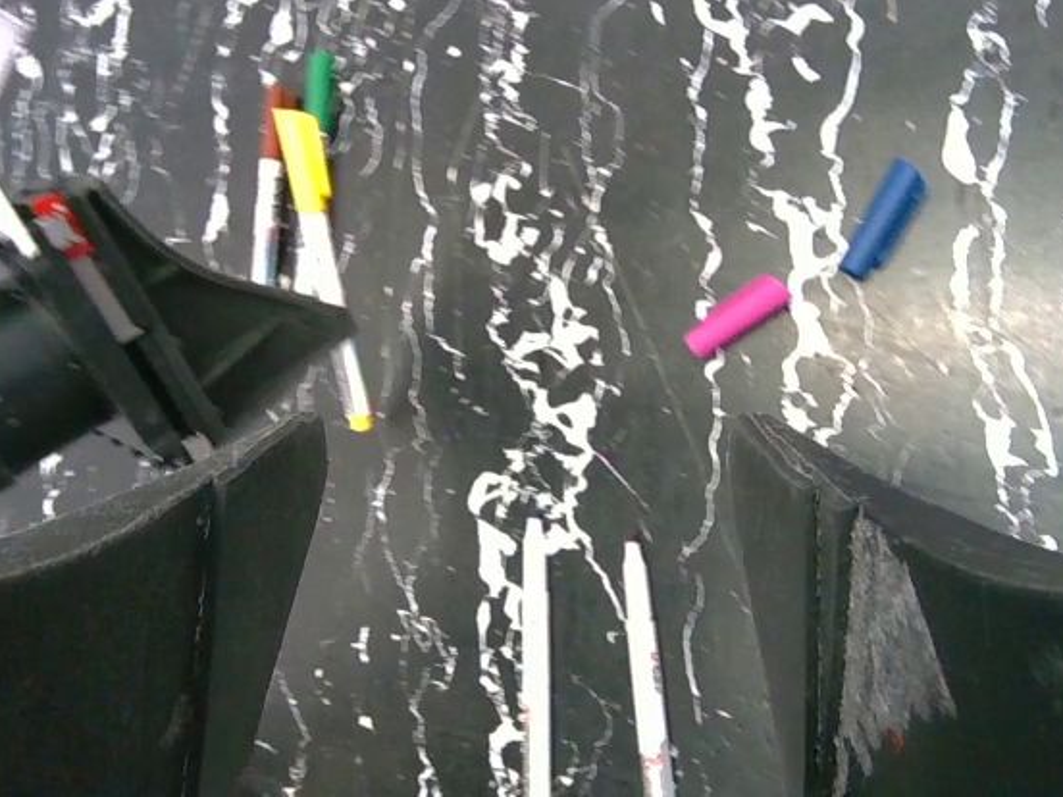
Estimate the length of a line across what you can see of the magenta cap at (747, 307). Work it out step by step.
Actual size ≈ 4.1 cm
Endpoints: (687, 346), (783, 285)
Size in pixels = √((783 − 687)² + (346 − 285)²) = 114 px
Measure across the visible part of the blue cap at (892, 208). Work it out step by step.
Actual size ≈ 4.2 cm
Endpoints: (853, 277), (915, 169)
Size in pixels = √((915 − 853)² + (277 − 169)²) = 125 px
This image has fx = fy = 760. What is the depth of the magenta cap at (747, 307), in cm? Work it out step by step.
Distance = focal length × actual size ÷ size in pixels = 760 × 4.1 ÷ 114 = 27.3 cm
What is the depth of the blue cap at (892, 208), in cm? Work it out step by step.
Distance = focal length × actual size ÷ size in pixels = 760 × 4.2 ÷ 125 = 25.5 cm
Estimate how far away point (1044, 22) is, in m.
0.252
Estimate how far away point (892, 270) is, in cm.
26.5
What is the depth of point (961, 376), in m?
0.253
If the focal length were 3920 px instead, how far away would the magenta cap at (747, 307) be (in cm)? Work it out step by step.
Distance = focal length × actual size ÷ size in pixels = 3920 × 4.1 ÷ 114 = 141.0 cm
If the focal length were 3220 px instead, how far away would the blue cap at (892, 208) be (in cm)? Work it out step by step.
Distance = focal length × actual size ÷ size in pixels = 3220 × 4.2 ÷ 125 = 108.2 cm
